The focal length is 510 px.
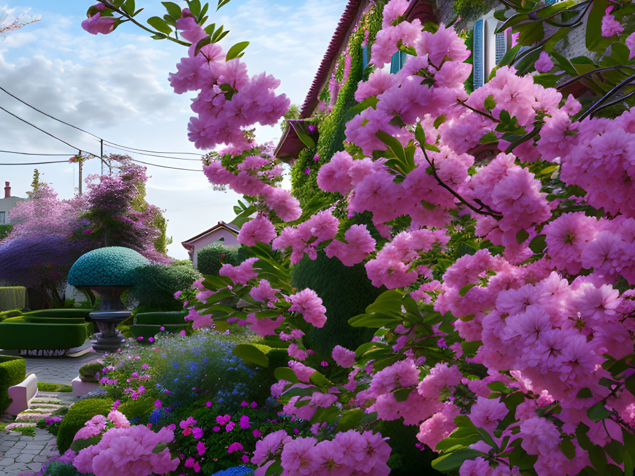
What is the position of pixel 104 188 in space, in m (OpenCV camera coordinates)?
(-8.60, -1.99, 20.49)

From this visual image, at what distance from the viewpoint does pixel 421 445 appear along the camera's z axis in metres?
3.59

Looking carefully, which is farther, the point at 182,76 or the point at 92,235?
the point at 92,235

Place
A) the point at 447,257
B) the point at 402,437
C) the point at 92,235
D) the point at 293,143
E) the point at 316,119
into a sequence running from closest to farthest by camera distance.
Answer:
1. the point at 447,257
2. the point at 316,119
3. the point at 402,437
4. the point at 293,143
5. the point at 92,235

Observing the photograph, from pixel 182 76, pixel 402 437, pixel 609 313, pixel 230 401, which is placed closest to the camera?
pixel 609 313

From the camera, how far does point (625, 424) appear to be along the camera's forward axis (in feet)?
4.84

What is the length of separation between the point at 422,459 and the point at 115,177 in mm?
19733

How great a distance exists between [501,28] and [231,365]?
199 inches

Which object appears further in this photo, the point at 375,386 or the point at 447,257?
the point at 447,257

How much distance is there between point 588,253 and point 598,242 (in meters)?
0.04

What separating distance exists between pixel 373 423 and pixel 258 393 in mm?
3758

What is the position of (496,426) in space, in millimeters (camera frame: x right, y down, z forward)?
(531, 561, 1497)

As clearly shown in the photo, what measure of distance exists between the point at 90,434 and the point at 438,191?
9.47 feet

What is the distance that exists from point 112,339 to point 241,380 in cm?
802

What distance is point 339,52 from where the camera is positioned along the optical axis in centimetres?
1077

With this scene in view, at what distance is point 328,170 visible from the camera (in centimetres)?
213

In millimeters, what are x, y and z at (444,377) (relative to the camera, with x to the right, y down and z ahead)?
(487, 537, 1936)

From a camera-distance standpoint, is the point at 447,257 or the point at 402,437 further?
the point at 402,437

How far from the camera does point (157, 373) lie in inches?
259

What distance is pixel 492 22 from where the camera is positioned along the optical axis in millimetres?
5537

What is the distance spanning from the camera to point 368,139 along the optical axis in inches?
63.2

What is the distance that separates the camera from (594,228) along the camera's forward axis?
135 cm

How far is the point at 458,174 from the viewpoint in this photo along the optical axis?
1.61 m
